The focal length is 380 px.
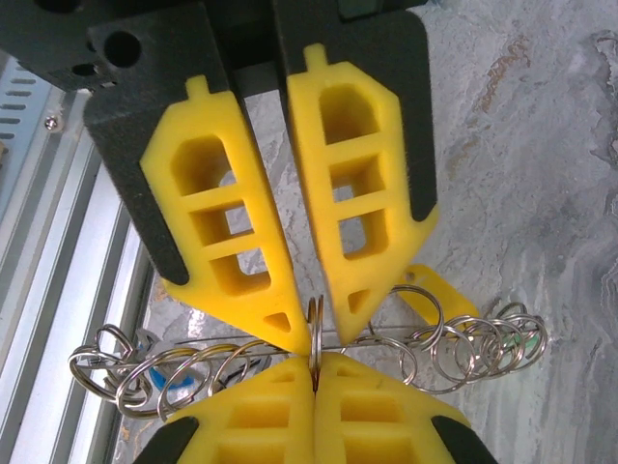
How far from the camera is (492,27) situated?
26.1cm

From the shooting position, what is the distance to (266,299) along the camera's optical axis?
81 millimetres

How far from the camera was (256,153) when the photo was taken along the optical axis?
75 millimetres

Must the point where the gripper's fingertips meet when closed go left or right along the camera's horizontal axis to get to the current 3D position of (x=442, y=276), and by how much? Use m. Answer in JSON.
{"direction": "right", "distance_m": 0.071}

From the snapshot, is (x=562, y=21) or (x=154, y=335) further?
(x=562, y=21)

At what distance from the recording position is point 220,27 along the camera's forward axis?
75mm

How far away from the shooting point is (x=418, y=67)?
0.07 meters

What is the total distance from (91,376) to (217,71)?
0.622ft

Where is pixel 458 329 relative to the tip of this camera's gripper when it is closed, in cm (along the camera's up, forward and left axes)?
(-0.8, 7.7, -6.6)

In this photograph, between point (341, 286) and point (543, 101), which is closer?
point (341, 286)

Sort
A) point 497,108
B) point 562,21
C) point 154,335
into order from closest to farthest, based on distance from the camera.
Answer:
point 154,335 → point 497,108 → point 562,21

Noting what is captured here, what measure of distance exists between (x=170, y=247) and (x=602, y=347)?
220mm

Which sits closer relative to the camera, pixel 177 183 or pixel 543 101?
pixel 177 183

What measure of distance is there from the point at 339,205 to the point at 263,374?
3.9cm

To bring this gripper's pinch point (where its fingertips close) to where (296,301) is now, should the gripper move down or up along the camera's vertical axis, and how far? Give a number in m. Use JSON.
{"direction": "up", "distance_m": 0.020}

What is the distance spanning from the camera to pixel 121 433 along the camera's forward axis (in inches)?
7.35

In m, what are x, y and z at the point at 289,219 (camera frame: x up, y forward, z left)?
(0.007, 0.220, 0.012)

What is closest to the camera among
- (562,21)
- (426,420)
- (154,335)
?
(426,420)

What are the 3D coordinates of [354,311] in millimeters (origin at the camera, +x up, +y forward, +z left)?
(-18, 86, -10)

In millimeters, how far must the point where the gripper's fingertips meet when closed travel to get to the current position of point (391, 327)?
110

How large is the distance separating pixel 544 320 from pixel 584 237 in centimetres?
5.6

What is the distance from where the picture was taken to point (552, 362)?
0.19m

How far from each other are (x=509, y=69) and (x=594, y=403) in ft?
0.67

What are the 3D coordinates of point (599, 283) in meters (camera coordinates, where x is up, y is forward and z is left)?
(-0.028, 0.202, -0.156)

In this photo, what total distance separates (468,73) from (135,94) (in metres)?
0.24

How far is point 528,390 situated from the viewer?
18.6cm

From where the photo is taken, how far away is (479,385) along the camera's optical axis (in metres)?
0.19
